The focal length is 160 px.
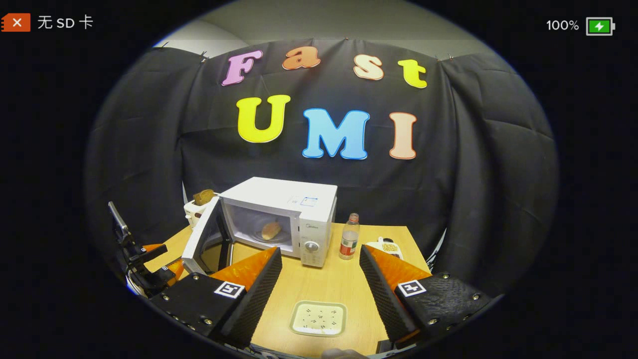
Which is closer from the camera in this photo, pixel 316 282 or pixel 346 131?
pixel 316 282

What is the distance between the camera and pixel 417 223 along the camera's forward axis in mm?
855

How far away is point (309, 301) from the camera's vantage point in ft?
1.119

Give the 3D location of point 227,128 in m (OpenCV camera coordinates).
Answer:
(-0.555, -0.368, 0.792)

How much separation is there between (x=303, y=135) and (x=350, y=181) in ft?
1.234

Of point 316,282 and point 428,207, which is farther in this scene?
point 428,207

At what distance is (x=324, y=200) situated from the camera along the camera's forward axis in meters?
0.532

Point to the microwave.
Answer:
[284,219]

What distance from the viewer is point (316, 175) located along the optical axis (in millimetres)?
864

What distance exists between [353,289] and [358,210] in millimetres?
554

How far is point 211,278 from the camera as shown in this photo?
6.6 cm

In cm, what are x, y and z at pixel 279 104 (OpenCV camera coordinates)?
(-21.9, -48.3, 75.8)

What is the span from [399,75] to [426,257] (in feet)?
4.832

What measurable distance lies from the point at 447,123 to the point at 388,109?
39.2 centimetres

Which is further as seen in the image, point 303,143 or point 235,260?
point 303,143

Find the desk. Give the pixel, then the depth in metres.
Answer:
(319, 284), 0.417 metres

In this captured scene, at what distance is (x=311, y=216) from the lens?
0.426 metres

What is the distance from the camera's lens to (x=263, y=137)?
0.814 m

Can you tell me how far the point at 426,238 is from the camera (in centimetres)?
86.6
